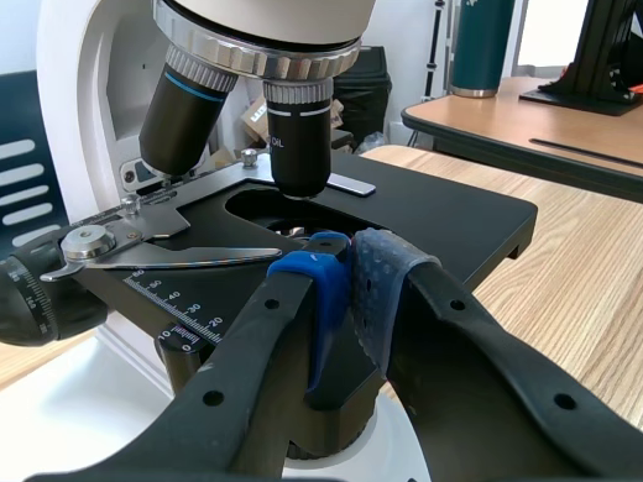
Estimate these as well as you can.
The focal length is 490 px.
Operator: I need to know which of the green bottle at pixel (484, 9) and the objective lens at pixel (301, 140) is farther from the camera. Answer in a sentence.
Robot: As for the green bottle at pixel (484, 9) and the objective lens at pixel (301, 140), the farther away is the green bottle.
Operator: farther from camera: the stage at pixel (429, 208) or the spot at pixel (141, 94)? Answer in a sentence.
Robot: Between the spot at pixel (141, 94) and the stage at pixel (429, 208), the one that lies farther from the camera is the spot at pixel (141, 94).
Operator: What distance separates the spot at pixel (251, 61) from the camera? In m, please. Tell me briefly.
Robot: The depth of the spot at pixel (251, 61) is 0.136 meters.
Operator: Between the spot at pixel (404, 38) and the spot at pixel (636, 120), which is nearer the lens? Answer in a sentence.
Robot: Of the spot at pixel (636, 120) and the spot at pixel (404, 38), the lower depth value goes to the spot at pixel (636, 120).
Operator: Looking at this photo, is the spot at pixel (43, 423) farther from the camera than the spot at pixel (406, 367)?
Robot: Yes
